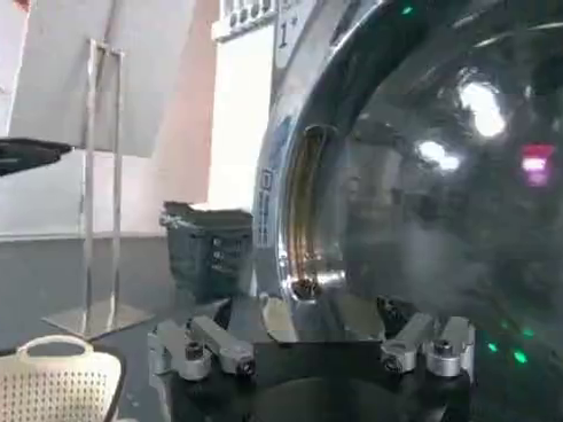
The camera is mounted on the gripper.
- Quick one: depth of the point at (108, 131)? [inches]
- Somewhere near 57.4 inches.
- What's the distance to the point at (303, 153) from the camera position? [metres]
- It's 0.443 metres away.
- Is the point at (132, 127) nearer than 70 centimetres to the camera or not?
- No
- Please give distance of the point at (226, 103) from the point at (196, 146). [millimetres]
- The distance is about 1315 millimetres.
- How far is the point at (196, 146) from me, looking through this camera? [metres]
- Maybe 3.430 metres.
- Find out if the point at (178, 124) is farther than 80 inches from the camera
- Yes
